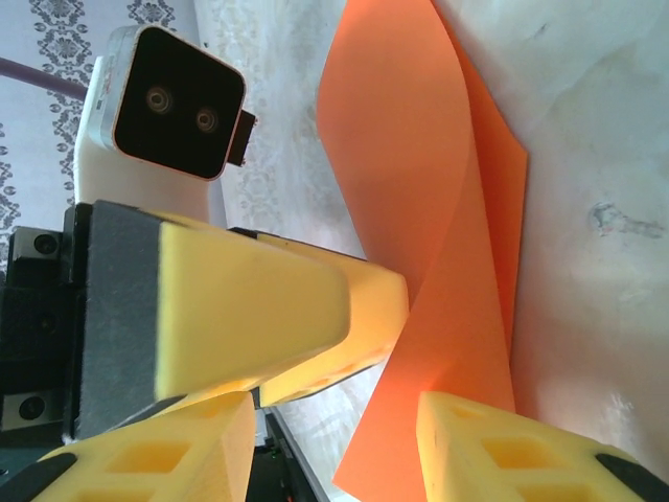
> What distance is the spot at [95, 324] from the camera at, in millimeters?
82 millimeters
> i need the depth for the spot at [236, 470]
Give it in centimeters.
7.9 centimeters
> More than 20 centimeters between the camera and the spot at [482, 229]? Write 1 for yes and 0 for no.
0
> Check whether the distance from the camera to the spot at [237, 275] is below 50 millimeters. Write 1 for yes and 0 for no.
0
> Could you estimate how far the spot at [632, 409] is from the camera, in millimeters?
80 millimeters
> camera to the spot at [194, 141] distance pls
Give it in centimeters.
13.5 centimeters
